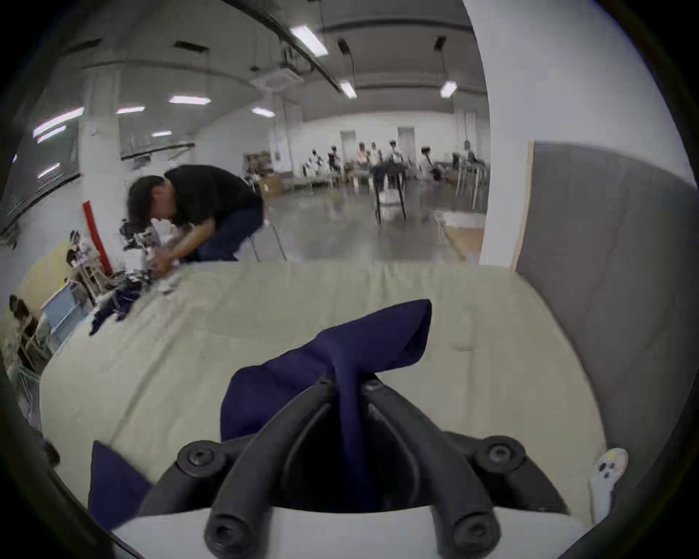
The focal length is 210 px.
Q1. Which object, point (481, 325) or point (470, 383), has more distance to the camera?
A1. Point (481, 325).

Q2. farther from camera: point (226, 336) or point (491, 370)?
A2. Point (226, 336).

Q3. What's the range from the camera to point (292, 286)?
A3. ~561 mm.

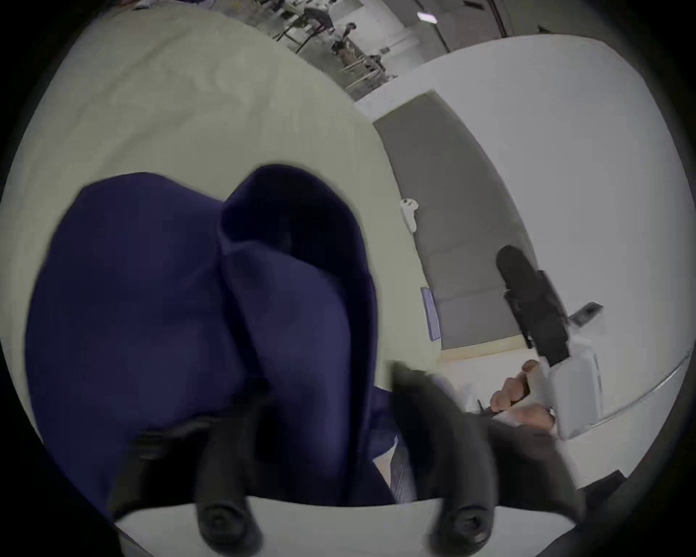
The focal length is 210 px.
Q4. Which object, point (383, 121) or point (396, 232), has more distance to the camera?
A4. Point (383, 121).

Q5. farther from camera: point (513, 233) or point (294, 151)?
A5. Point (513, 233).

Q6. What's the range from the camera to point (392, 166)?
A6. ~790 mm.

